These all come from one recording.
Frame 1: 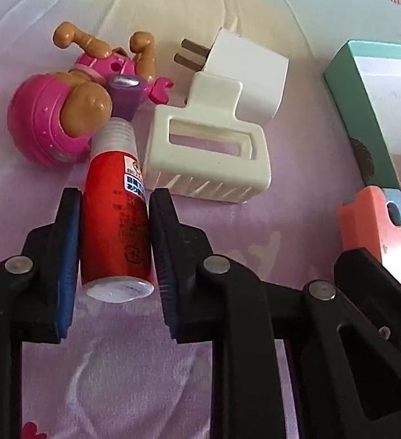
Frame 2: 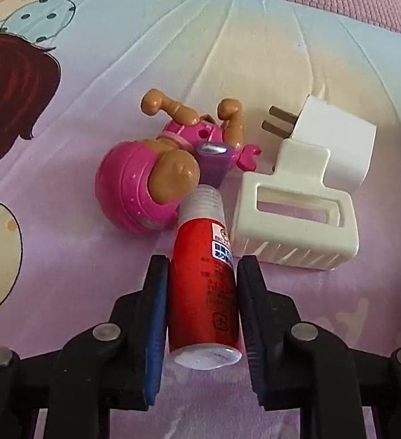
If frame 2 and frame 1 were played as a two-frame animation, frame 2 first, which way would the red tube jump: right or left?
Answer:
left
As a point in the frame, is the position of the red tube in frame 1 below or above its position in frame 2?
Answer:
above
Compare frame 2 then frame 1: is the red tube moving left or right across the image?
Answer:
left
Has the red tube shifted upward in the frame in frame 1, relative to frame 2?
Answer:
yes
